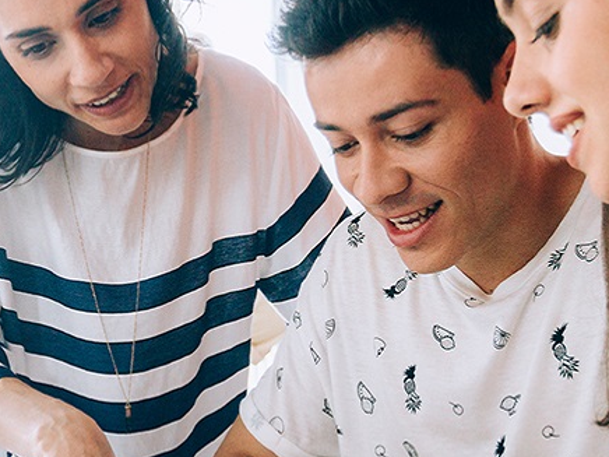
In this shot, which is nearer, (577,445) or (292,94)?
(577,445)

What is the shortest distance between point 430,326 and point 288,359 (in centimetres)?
19

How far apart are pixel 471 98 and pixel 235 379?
20.2 inches

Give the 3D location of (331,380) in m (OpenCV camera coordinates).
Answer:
(0.03, 0.18, 1.53)

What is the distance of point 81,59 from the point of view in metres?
1.50

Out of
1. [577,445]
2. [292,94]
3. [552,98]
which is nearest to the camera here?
[552,98]

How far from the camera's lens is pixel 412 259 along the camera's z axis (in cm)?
141

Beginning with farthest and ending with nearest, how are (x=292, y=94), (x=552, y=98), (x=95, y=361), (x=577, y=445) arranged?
(x=292, y=94) > (x=95, y=361) > (x=577, y=445) > (x=552, y=98)

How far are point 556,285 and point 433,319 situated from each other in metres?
0.15

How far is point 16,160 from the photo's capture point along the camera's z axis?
1582 mm

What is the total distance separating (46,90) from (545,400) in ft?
2.20

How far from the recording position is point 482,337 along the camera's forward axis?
4.63 ft

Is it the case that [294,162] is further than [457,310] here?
Yes

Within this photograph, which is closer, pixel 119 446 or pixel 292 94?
pixel 119 446

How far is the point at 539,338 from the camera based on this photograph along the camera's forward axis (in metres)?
1.37

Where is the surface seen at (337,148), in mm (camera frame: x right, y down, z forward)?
(36, -88, 1456)

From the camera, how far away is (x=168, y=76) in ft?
5.42

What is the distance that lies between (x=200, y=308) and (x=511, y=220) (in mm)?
422

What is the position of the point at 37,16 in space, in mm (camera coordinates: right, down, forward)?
(-302, -239, 1485)

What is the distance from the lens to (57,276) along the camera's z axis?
5.30ft

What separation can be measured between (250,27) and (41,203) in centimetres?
574

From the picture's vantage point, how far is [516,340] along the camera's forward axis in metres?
1.39

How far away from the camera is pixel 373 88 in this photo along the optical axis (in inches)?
55.0
